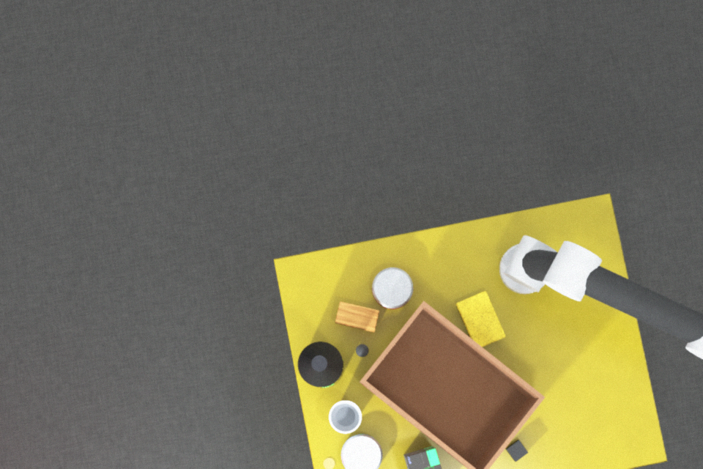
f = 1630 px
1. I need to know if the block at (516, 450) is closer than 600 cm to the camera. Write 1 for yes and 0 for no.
1
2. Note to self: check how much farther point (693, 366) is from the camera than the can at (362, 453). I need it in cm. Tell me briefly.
Point (693, 366) is farther from the camera than the can at (362, 453) by 79 cm.
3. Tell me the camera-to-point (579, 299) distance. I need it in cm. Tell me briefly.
From the viewpoint of this photo, point (579, 299) is 304 cm away.
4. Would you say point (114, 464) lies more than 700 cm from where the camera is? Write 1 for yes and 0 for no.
0
